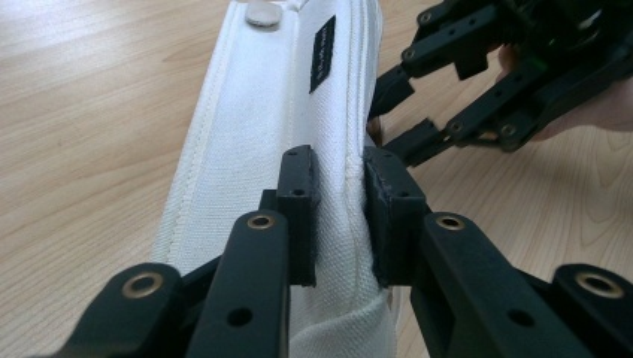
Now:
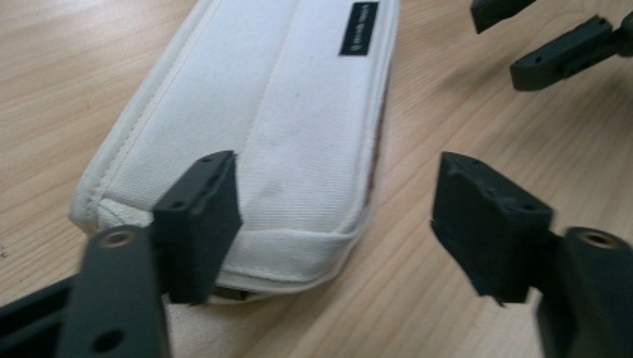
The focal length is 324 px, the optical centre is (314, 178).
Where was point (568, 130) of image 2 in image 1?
[505, 161]
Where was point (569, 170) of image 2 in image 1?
[506, 197]
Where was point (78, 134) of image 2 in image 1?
[49, 172]
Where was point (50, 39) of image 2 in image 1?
[17, 75]
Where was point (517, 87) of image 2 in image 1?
moved
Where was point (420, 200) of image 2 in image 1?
hidden
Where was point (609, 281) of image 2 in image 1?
on the gripper
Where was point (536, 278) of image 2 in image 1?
on the gripper
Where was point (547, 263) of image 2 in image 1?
on the gripper
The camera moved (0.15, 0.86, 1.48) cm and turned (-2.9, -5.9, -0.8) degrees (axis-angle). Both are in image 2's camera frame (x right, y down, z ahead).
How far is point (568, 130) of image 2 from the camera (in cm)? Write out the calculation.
Same point in image 1: (505, 161)
Lens distortion: small
Without the rotation = (505, 161) rotated by (2.9, 5.9, 0.8) degrees = (554, 146)
Disparity in y = 146 − 130 = 16 px
Pixels from centre = 146 − 178 = -32 px
Depth = (focal length × move down − pixels from centre × move ahead) / disparity = (324 × 0.86 − (-32) × 1.48) / 16 = (278.64 − (-47.36)) / 16 = 326 / 16 = 20.4 cm
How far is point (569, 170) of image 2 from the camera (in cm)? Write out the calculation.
Same point in image 1: (506, 197)
Lens distortion: small
Without the rotation = (506, 197) rotated by (2.9, 5.9, 0.8) degrees = (554, 184)
Disparity in x = 554 − 569 = -15 px
Pixels from centre = 554 − 314 = 240 px
Depth = (focal length × move right − pixels from centre × move ahead) / disparity = (324 × 0.15 − 240 × 1.48) / (-15) = (48.6 − 355.2) / (-15) = -306.6 / (-15) = 20.4 cm
